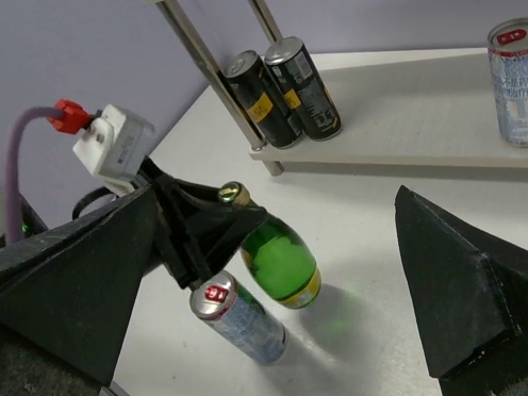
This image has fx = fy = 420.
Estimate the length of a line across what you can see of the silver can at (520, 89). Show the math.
Actual size ~ 13.7 cm
Edges: (518, 19), (522, 146)
Apparent size = sqrt((522 - 518)**2 + (146 - 19)**2) = 127 px
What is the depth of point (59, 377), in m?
0.089
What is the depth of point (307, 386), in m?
0.446
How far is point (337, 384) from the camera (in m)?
0.434
